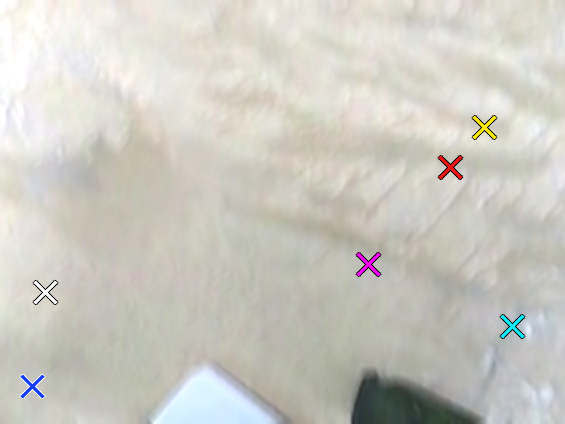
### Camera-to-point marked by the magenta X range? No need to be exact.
6 inches.

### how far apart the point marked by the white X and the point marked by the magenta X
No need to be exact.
About 2 inches, straight-line.

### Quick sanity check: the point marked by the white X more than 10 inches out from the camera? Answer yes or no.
No

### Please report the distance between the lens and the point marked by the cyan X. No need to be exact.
Somewhere near 6 inches.

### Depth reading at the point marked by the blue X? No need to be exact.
Looks like 6 inches.

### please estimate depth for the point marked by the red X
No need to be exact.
I'd estimate 6 inches.

